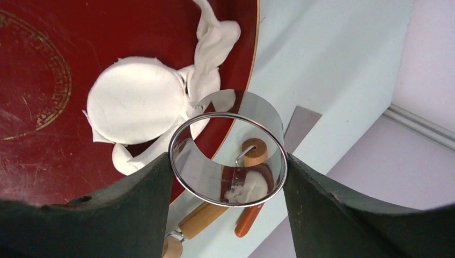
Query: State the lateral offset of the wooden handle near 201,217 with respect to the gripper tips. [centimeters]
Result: 3.2 left
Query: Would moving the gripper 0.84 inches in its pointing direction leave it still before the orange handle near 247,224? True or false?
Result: true
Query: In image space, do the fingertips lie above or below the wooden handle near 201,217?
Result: above
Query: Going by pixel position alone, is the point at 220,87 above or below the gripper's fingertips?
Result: above
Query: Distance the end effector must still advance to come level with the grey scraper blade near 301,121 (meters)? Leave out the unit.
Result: 0.138
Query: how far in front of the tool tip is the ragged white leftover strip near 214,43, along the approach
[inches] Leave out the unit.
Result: 2.7
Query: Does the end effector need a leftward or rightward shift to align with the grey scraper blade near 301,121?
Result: right
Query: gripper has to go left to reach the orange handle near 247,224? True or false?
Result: false
